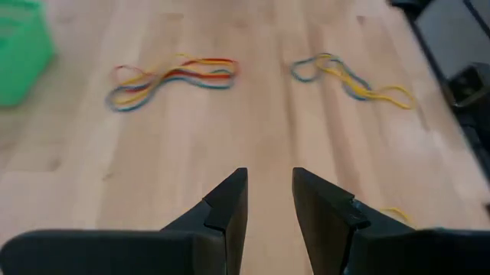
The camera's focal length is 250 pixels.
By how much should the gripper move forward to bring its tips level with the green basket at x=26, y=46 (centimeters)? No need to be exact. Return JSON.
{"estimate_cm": 17}
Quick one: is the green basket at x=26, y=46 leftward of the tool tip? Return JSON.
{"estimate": true}
